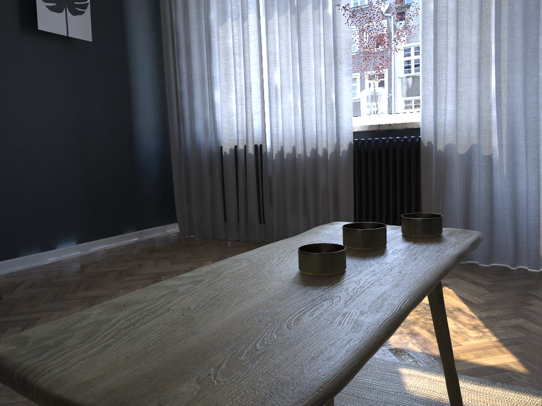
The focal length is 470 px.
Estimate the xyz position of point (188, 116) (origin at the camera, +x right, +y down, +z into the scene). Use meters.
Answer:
(-0.66, -0.75, 3.74)

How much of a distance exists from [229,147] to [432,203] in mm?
1565

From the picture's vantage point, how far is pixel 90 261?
3.19 metres

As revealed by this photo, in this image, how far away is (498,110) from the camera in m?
2.52

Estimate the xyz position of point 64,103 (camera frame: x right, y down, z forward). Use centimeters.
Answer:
(-144, -75, 328)

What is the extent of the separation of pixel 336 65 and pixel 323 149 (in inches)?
21.5

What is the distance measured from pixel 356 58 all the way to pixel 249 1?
866 mm

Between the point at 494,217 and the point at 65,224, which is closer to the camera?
the point at 494,217

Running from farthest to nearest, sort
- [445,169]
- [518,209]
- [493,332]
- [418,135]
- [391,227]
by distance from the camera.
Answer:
[418,135] → [445,169] → [518,209] → [493,332] → [391,227]

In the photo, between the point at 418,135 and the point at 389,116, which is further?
the point at 389,116

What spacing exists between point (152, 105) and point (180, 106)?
1.02ft

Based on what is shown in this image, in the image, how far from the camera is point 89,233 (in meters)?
3.49

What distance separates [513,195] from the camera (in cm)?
254

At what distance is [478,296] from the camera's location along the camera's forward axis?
213cm

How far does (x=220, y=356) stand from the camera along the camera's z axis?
38 centimetres

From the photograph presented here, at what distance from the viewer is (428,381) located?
54.8 inches

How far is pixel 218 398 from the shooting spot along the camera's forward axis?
31 cm

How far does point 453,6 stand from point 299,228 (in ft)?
5.42

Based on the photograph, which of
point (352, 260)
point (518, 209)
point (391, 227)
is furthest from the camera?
point (518, 209)

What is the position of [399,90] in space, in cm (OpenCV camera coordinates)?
(88, -83, 322)

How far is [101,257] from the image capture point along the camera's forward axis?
10.8ft

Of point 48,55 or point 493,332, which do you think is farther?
point 48,55

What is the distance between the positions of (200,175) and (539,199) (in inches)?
94.9
